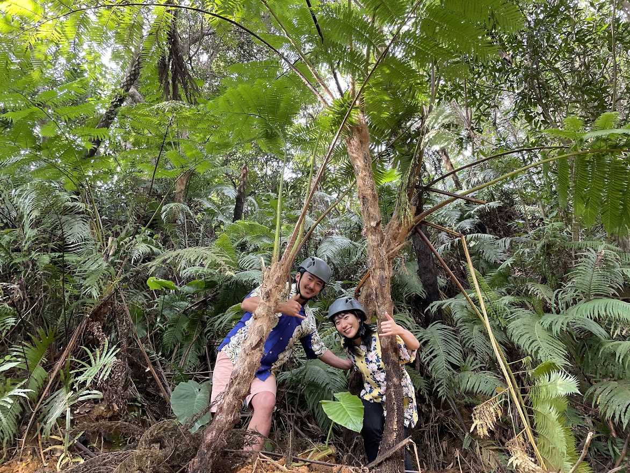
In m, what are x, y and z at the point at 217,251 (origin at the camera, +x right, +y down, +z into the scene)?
(-0.68, 0.11, 2.38)

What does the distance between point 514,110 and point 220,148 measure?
9.80 ft

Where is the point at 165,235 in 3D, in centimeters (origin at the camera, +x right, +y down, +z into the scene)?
(-174, -2, 399)

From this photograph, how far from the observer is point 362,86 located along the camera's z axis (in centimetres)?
166

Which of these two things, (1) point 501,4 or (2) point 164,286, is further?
(2) point 164,286

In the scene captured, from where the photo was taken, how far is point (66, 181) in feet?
8.66

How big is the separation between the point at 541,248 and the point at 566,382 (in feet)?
6.03

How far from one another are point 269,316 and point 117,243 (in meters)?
1.46

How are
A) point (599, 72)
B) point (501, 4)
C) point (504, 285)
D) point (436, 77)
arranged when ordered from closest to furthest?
point (501, 4)
point (436, 77)
point (504, 285)
point (599, 72)

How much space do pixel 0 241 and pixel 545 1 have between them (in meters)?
4.69

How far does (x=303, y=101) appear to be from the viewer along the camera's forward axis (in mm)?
2360

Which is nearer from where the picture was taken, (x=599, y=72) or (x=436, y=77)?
(x=436, y=77)

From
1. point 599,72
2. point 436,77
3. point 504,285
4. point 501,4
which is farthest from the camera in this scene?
point 599,72

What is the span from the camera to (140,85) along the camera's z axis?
438 centimetres

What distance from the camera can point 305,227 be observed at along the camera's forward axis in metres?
3.78

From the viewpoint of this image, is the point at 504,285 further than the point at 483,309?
Yes

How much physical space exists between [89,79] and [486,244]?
4.09 meters

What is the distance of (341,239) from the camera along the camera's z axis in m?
3.55

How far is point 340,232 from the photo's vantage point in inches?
173

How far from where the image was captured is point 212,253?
2.17 meters

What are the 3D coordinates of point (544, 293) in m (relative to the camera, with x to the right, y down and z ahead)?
(1.74, 0.43, 2.60)

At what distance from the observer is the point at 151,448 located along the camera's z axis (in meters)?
1.35

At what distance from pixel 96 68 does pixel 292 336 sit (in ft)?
9.40
